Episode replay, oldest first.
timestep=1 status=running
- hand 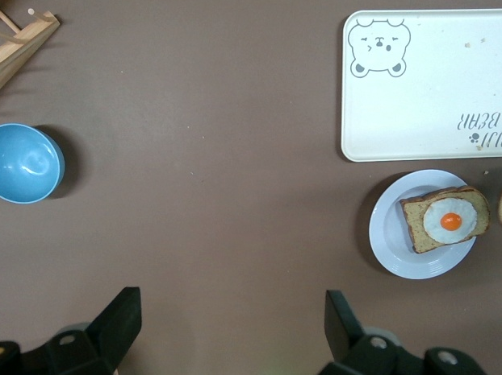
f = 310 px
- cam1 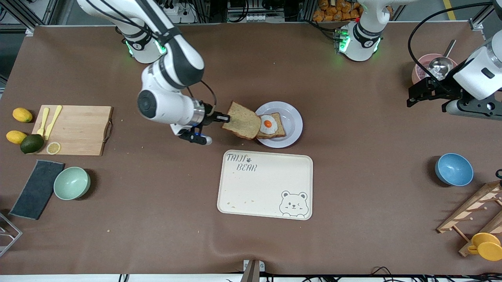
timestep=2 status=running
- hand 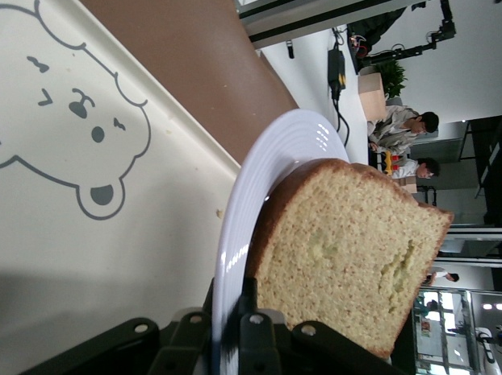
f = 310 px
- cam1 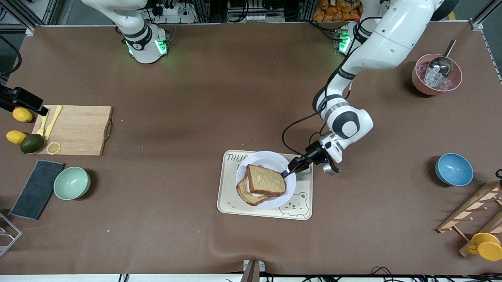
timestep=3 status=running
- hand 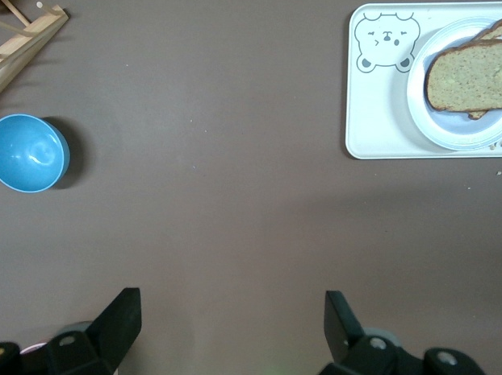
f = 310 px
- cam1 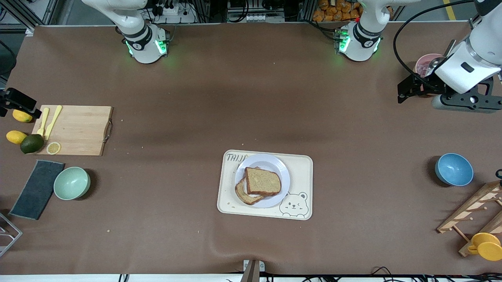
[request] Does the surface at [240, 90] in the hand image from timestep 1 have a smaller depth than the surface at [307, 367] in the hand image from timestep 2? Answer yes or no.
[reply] No
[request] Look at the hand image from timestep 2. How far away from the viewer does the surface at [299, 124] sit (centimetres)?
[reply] Around 17.8 centimetres
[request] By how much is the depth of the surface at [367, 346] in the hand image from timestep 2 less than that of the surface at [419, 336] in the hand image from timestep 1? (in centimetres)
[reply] 47.2 centimetres
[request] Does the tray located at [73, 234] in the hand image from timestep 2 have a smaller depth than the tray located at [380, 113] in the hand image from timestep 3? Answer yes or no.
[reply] Yes
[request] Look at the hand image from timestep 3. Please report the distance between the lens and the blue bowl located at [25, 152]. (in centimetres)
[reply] Around 56.9 centimetres
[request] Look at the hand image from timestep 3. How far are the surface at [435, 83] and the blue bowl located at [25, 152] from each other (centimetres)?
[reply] Around 73.9 centimetres
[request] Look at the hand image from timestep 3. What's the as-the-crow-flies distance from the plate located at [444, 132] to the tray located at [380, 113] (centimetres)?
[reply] Around 12.7 centimetres
